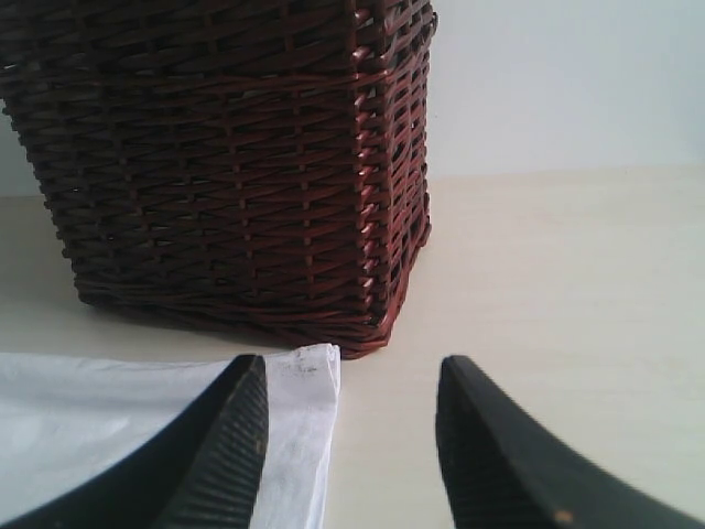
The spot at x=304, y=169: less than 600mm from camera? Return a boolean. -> true
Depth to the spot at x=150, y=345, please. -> about 433mm
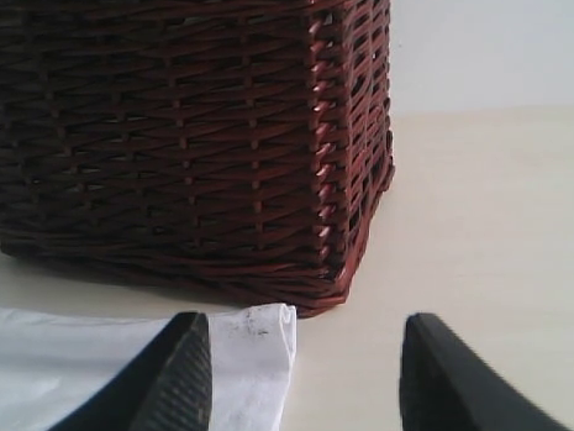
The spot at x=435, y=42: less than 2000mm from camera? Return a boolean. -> true
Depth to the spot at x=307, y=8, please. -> about 305mm
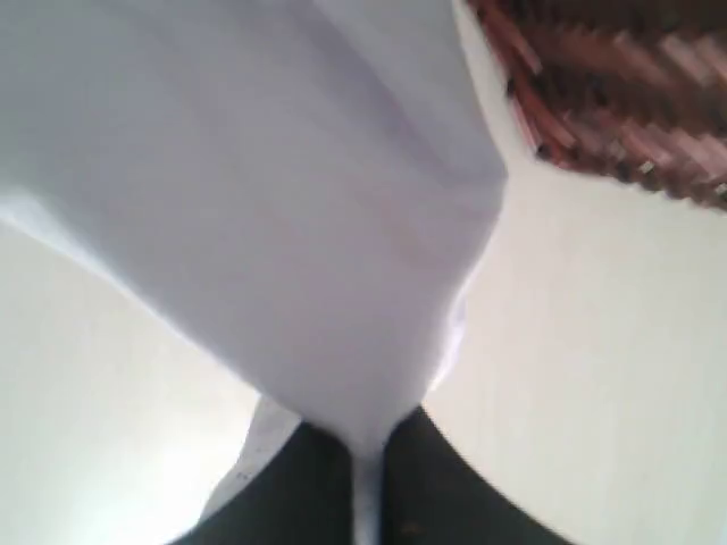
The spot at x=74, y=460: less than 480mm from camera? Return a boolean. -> true
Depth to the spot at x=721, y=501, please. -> about 579mm
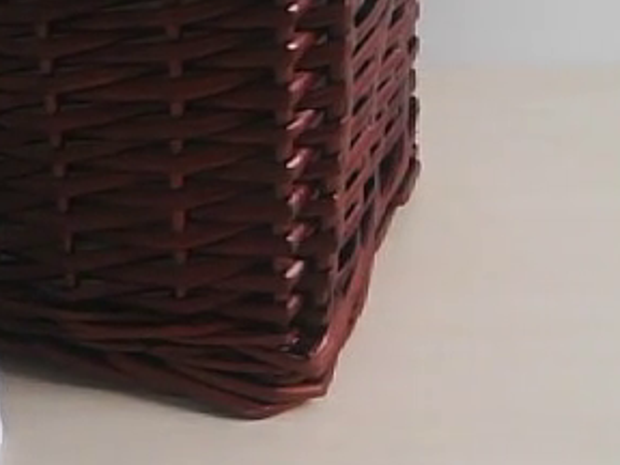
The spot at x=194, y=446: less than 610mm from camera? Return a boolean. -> true
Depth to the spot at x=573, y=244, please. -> about 512mm
